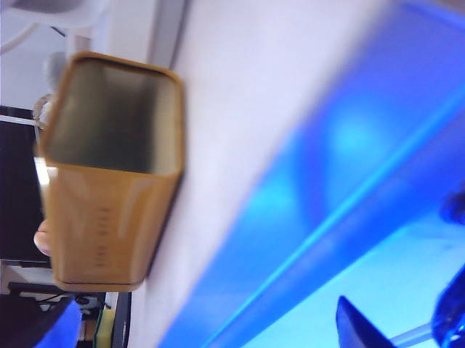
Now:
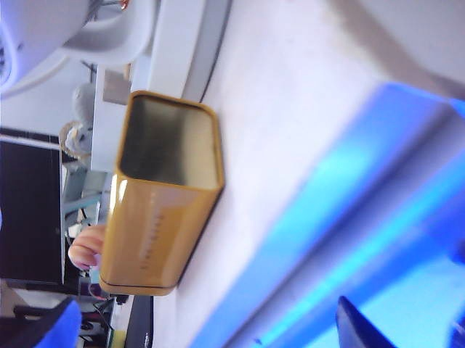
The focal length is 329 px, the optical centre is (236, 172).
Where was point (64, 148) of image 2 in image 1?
[39, 123]
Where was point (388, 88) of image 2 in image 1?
[399, 10]
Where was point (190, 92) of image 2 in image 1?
[158, 56]
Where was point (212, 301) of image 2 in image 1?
[170, 312]
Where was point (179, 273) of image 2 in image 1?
[144, 268]
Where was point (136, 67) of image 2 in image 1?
[97, 29]
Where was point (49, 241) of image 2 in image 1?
[33, 221]
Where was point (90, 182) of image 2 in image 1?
hidden
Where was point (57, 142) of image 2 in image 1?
[31, 117]
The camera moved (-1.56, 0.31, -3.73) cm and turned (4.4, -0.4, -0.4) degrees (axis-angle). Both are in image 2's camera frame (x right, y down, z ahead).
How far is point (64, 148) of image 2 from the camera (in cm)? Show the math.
In image 1: (39, 123)
Lens distortion: small
With the camera's turn undone = (39, 123) rotated by (-4.4, 0.4, 0.4) degrees = (44, 147)
Disparity in x = 44 - 64 = -20 px
Pixels from centre = 44 - 236 = -192 px
Depth = (focal length * move right - pixels from centre * move ahead) / disparity = (329 * (-1.56) - (-192) * (-3.73)) / (-20) = (-513.24 - 716.16) / (-20) = -1229.4 / (-20) = 61.5 cm
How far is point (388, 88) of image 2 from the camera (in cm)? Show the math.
In image 1: (399, 10)
Lens distortion: small
With the camera's turn undone = (399, 10) rotated by (-4.4, 0.4, 0.4) degrees = (397, 41)
Disparity in y = 41 - 88 = -47 px
Pixels from centre = 41 - 172 = -131 px
Depth = (focal length * move down - pixels from centre * move ahead) / disparity = (329 * 0.31 - (-131) * (-3.73)) / (-47) = (101.99 - 488.63) / (-47) = -386.64 / (-47) = 8.2 cm
